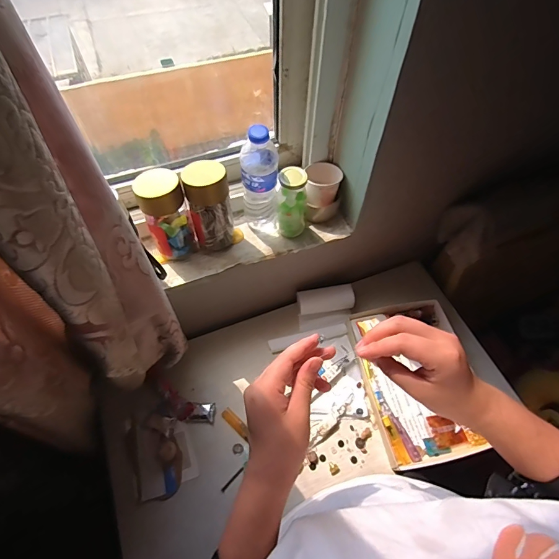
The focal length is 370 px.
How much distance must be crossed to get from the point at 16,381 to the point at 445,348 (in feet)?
1.59

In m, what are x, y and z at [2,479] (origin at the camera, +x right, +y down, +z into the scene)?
(-0.570, 0.412, 0.757)

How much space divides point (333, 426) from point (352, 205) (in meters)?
0.42

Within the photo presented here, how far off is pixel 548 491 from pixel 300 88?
63.4cm

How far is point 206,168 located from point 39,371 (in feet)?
1.24

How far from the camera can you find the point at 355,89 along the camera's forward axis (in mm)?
577

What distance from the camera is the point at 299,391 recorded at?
34.1 centimetres

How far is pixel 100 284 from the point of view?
371 mm

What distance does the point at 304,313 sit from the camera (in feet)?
2.64

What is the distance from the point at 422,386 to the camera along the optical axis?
0.34m

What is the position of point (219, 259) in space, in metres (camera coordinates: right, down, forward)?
(-0.111, -0.037, 0.676)

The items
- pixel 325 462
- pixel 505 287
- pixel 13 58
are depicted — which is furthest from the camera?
pixel 505 287

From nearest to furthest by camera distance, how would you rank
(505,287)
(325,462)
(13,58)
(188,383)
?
(13,58) → (325,462) → (188,383) → (505,287)

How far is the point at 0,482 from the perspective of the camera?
755 millimetres

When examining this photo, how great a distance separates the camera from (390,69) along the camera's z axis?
483 millimetres

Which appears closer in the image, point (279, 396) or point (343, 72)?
point (279, 396)

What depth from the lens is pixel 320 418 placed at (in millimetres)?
711

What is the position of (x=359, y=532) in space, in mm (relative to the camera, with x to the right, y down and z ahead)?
(72, 227, 331)

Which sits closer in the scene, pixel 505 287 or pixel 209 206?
pixel 209 206

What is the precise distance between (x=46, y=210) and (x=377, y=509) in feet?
1.30

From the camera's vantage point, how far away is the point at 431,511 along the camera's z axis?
358mm

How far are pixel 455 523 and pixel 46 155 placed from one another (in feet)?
1.40
